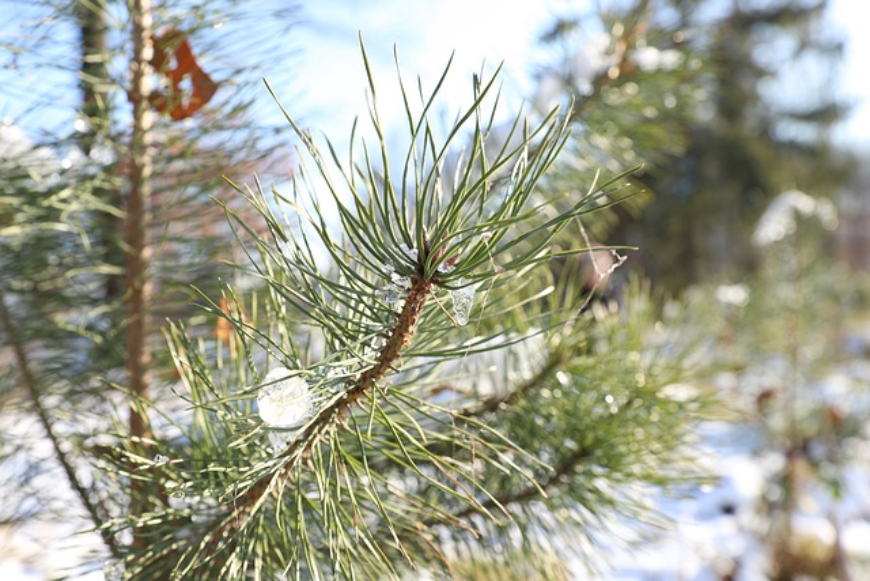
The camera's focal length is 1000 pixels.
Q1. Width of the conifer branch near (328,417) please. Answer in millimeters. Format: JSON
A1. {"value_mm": 7}

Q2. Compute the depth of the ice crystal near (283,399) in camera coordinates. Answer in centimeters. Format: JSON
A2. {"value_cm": 26.8}

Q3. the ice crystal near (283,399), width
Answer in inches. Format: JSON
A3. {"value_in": 0.6}

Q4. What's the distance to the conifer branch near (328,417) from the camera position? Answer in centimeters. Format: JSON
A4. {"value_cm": 29.0}

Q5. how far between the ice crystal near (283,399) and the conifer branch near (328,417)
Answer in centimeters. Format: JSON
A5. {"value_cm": 2.5}

